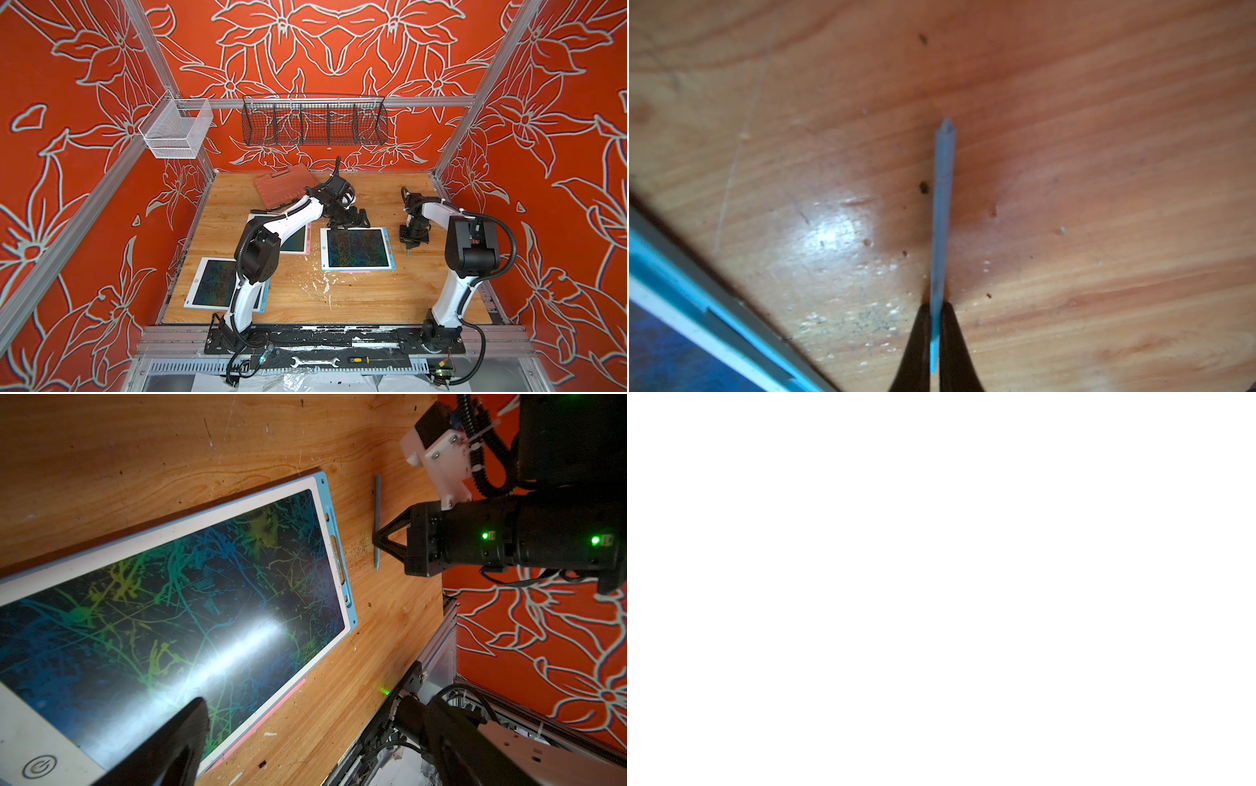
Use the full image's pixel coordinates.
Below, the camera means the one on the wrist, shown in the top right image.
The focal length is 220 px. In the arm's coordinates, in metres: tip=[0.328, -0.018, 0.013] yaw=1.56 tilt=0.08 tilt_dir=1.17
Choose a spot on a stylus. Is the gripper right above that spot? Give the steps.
Stylus: at (942, 204)
Where the gripper would land: (937, 317)
Error right in the image ≈ 0.000 m
Error up in the image ≈ 0.054 m
Image right, in the arm's axes = (cos(yaw), sin(yaw)) = (cos(1.56), sin(1.56)) = (0.011, 1.000)
Image up, in the arm's axes = (-sin(yaw), cos(yaw)) = (-1.000, 0.011)
Move = error right · image right + error up · image up = 0.000 · (0.011, 1.000) + 0.054 · (-1.000, 0.011) = (-0.054, 0.001) m
New position = tip + move = (0.328, -0.018) + (-0.054, 0.001) = (0.274, -0.017) m
Distance to move = √((-0.054)² + 0.001²) = 0.054 m
Lined up (within 0.02 m)? 0.054 ≥ 0.02, so no
